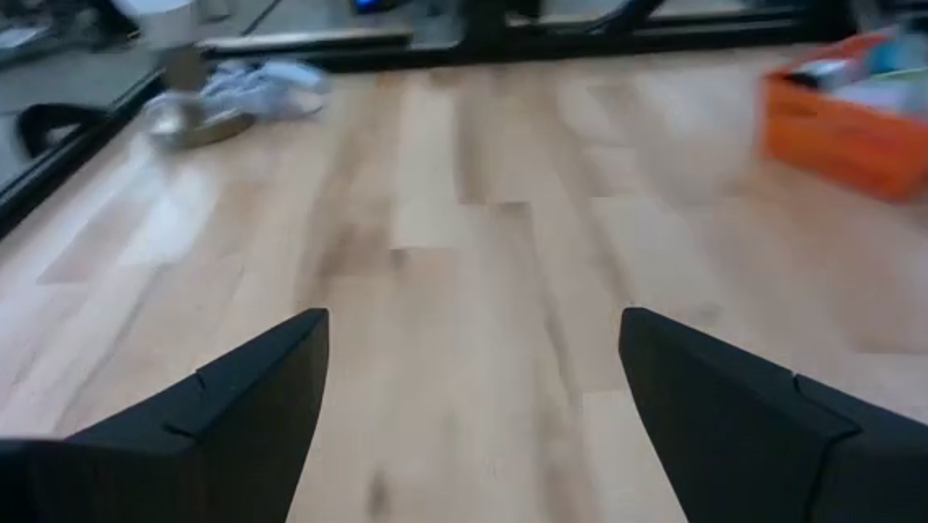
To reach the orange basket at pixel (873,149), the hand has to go right.
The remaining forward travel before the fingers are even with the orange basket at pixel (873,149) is 0.225m.
